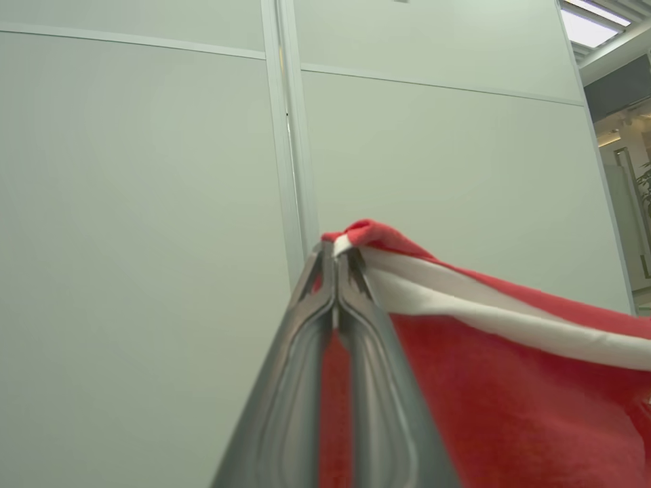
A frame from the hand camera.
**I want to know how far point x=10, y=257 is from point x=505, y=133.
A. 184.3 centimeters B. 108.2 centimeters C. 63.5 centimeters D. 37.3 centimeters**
B

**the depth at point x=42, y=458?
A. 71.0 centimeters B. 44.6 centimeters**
B

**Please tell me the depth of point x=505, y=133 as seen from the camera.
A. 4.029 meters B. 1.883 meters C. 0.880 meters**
C

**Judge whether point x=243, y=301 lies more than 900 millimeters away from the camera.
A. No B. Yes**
A

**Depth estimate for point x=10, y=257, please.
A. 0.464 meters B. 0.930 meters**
A

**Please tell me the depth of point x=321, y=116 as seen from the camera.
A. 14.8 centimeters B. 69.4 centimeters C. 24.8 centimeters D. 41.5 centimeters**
B

